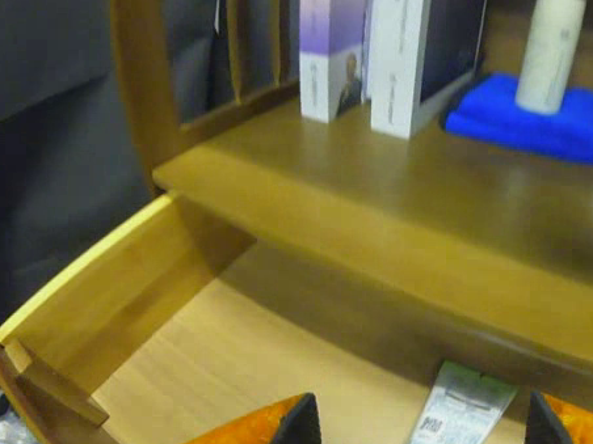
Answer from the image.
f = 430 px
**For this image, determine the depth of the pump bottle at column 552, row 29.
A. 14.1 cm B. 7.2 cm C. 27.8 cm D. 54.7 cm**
C. 27.8 cm

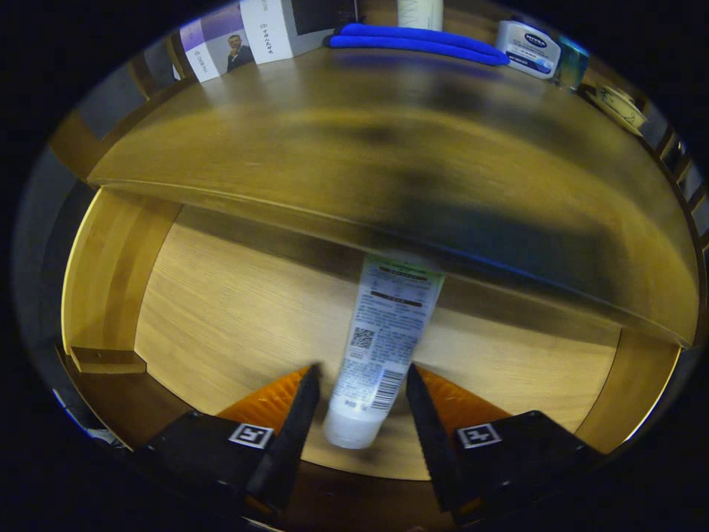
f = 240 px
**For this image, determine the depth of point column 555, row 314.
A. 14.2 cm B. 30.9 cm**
A. 14.2 cm

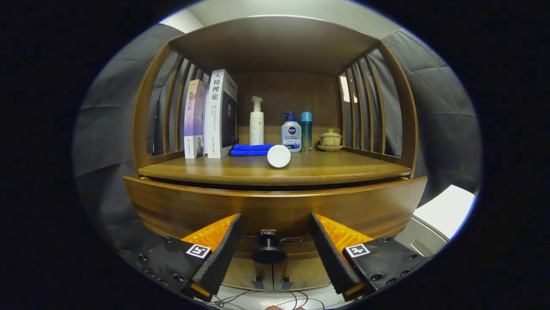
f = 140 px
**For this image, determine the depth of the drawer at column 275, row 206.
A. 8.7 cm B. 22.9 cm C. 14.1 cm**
C. 14.1 cm

